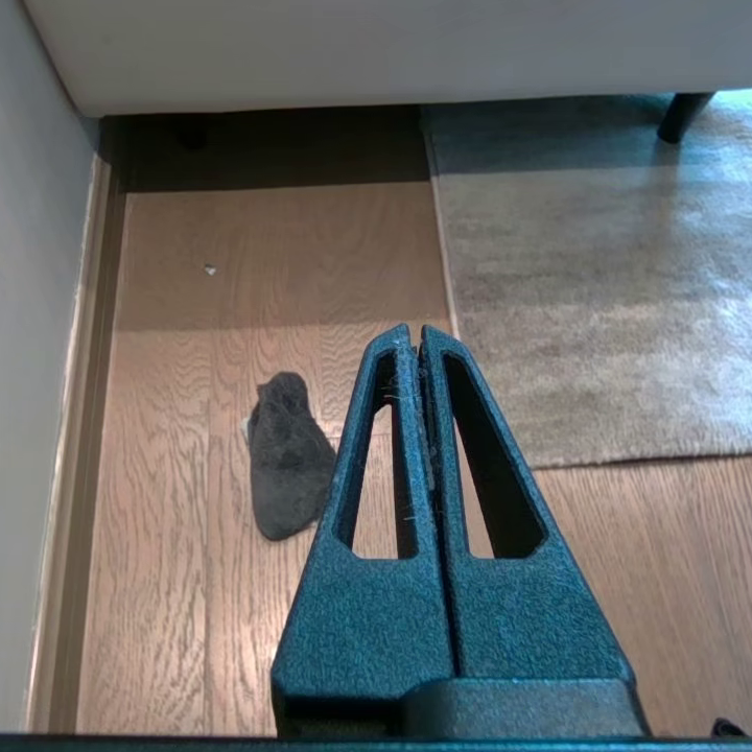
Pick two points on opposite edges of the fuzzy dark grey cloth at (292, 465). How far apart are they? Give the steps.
Actual size ≈ 16.0 cm
Opposite edges: (287, 372), (296, 531)
Size in pixels = sqrt((296 - 287)^2 + (531 - 372)^2) = 159 px
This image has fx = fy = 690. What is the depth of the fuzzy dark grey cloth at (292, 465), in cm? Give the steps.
Distance from the camera = focal length * actual size / size in pixels = 690 * 16.0 / 159 = 69.4 cm
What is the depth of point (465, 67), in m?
0.710
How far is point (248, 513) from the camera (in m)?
0.704
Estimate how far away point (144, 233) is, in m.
0.847
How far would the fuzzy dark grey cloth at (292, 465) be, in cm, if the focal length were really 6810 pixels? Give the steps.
Distance from the camera = focal length * actual size / size in pixels = 6810 * 16.0 / 159 = 685.3 cm
